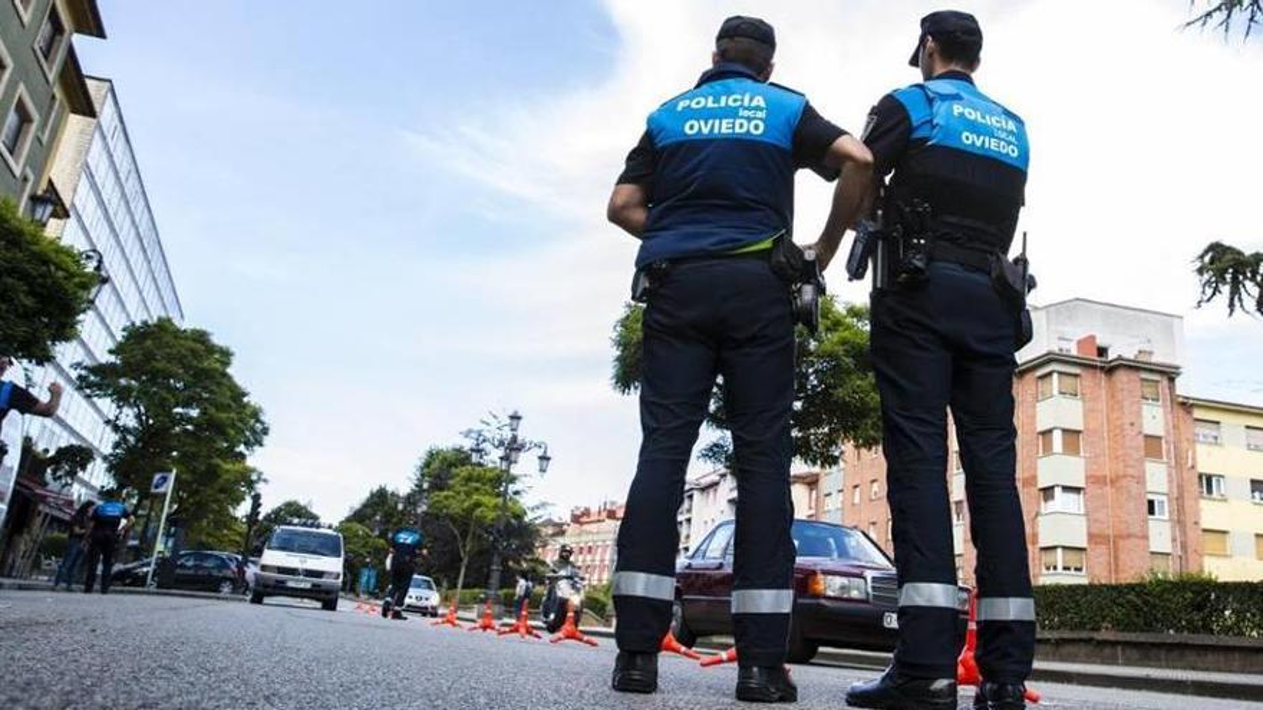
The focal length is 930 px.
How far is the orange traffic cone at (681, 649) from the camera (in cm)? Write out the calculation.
Opposite edges: (661, 643), (703, 655)
Real span ≈ 39.6 cm
Span in pixels = √((703 - 661)² + (655 - 643)²) = 44 px
Depth = focal length × real span / span in pixels = 930 × 39.6 / 44 = 837.0 cm
